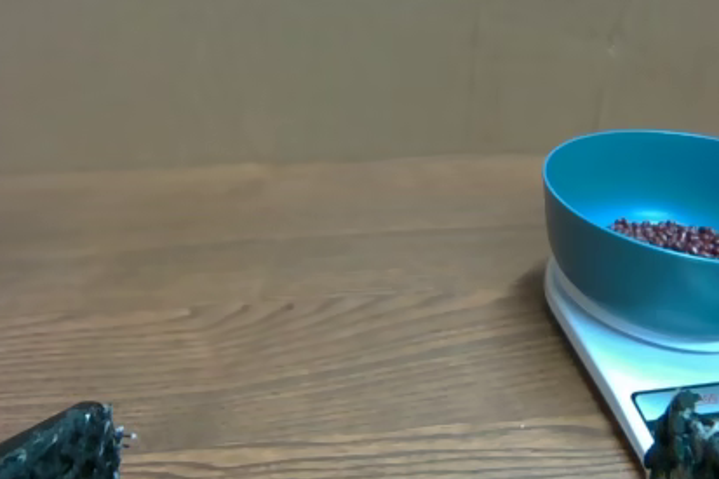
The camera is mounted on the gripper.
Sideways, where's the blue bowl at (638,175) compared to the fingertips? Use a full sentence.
Compared with the fingertips, the blue bowl sits off to the side by 0.174 metres to the right.
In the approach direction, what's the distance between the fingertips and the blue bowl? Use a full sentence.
Along the gripper's pointing direction, the blue bowl lies ahead of the fingertips by 0.309 metres.
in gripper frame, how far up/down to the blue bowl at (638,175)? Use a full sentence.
The TCP, moving up or down in the gripper's frame to center on the blue bowl at (638,175), needs to go 0.067 metres down.
